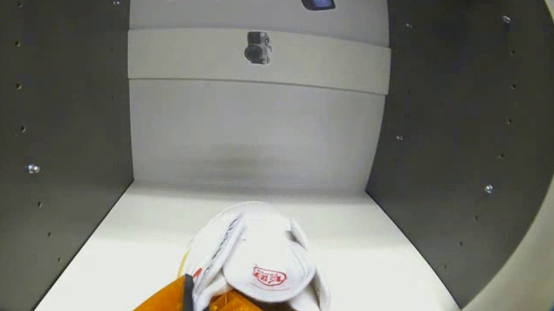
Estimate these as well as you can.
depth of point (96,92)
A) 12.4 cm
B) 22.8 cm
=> B)
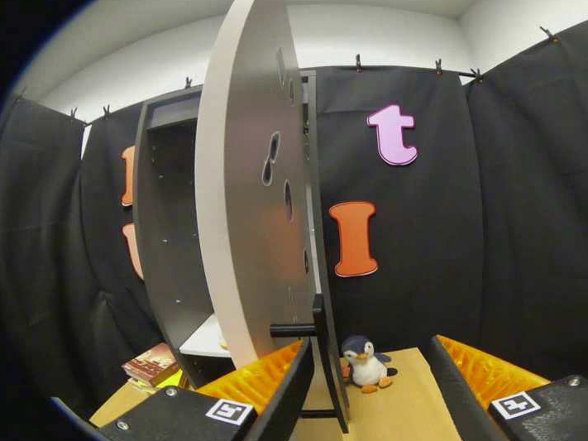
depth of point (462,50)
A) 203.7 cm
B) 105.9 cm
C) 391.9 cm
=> B)
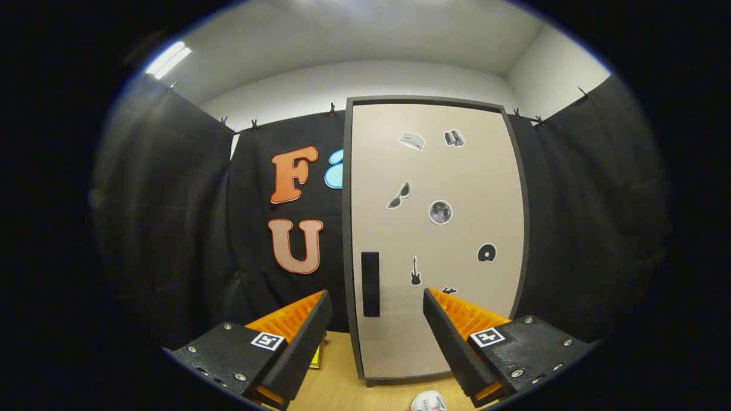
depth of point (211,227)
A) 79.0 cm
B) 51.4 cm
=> A)
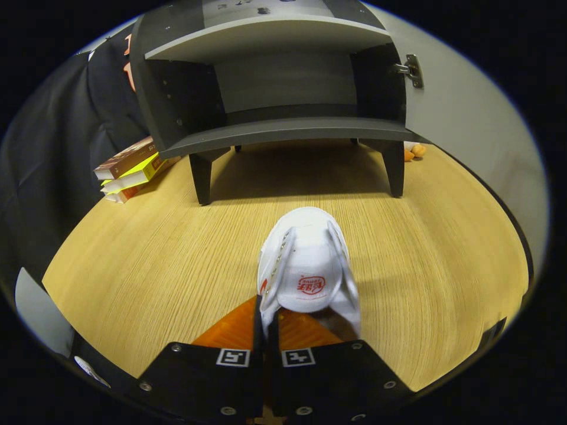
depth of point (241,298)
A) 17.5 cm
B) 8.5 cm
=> A)
